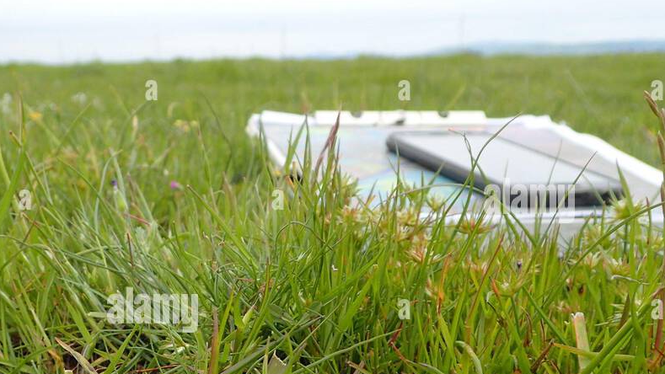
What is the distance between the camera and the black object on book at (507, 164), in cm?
roughly 67.1 cm
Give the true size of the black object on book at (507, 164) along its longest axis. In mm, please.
roughly 135 mm
